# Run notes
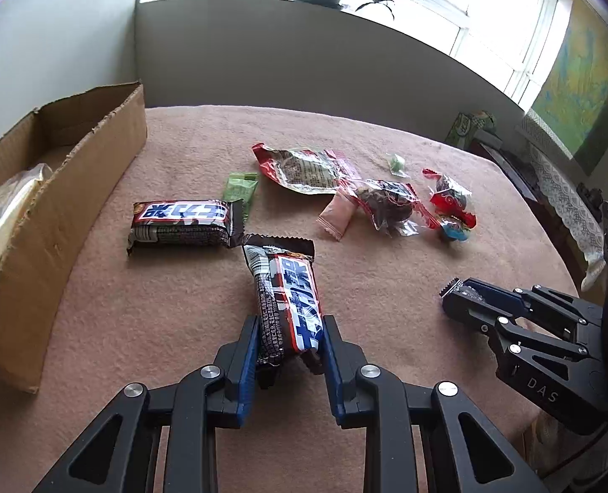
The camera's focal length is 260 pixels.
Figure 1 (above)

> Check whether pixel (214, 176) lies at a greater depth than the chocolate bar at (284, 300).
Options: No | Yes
Yes
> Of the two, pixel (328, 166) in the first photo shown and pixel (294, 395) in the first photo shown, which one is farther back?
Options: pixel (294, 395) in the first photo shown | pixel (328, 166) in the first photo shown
pixel (328, 166) in the first photo shown
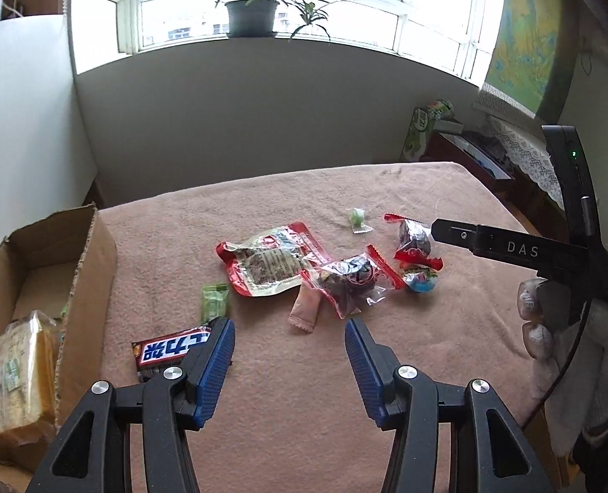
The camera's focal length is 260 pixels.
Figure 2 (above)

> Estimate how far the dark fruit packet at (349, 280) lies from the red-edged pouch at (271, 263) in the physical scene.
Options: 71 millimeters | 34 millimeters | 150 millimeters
71 millimeters
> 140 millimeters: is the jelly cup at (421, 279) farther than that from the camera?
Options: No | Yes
Yes
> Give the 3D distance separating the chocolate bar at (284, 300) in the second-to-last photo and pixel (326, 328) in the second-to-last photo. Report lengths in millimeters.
22 millimeters
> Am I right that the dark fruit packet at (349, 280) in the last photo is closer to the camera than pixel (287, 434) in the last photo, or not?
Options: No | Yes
No
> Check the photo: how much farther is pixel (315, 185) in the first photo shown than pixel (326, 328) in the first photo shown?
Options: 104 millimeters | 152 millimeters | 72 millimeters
104 millimeters
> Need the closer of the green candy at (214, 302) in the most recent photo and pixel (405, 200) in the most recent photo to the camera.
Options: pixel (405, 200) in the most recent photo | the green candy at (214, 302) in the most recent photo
the green candy at (214, 302) in the most recent photo
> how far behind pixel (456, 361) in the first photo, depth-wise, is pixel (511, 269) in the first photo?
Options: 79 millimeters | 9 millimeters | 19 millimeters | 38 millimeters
79 millimeters
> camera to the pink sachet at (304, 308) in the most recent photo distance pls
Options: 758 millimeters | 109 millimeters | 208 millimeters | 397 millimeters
208 millimeters
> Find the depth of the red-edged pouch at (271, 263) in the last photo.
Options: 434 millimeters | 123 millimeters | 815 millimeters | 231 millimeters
231 millimeters
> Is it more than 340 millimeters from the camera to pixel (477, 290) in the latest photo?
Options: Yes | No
No
